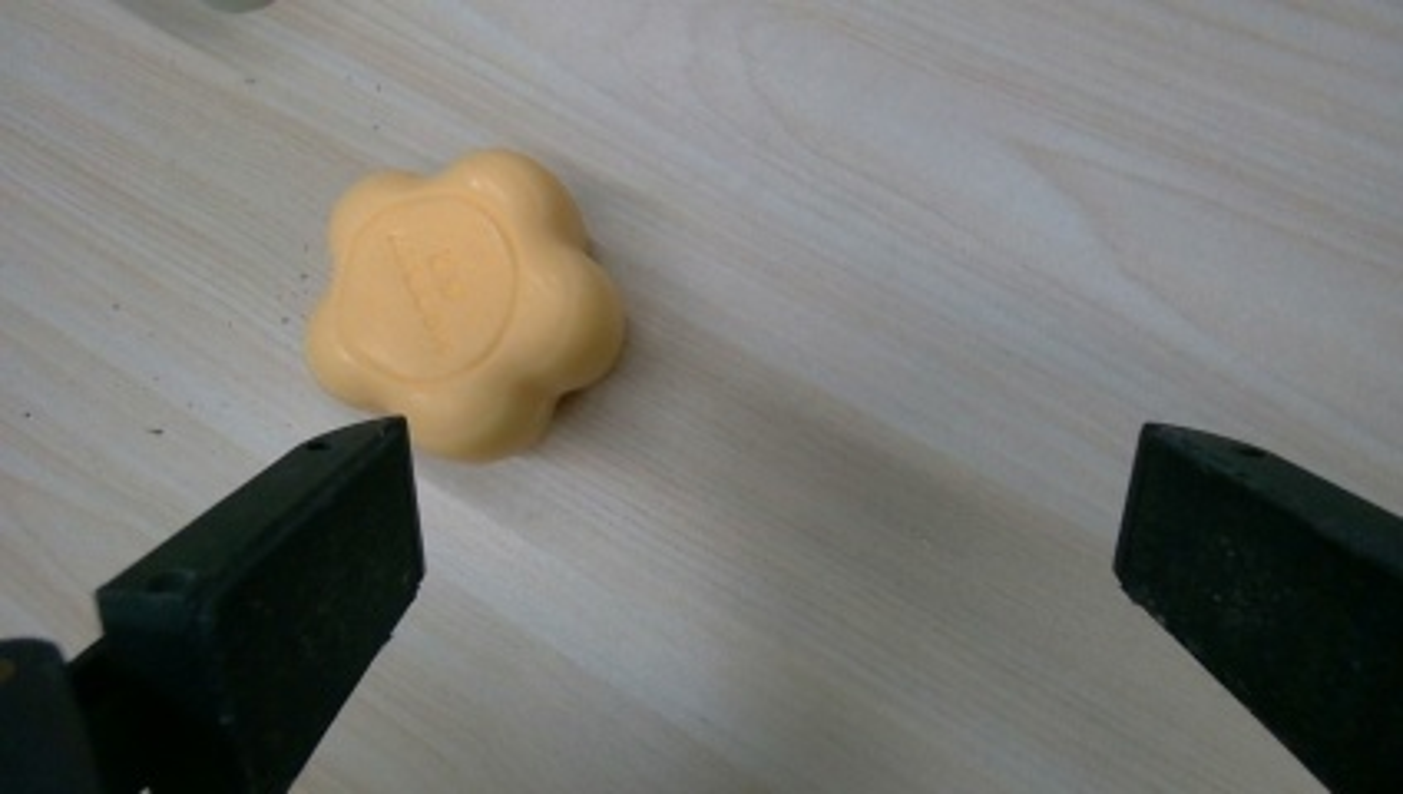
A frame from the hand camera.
**Is the breadth of the yellow flower-shaped soap bar smaller than 3cm? Write 1 for yes and 0 for no.**
0

**Range to the yellow flower-shaped soap bar, in centimetres? Number only.**
13.7

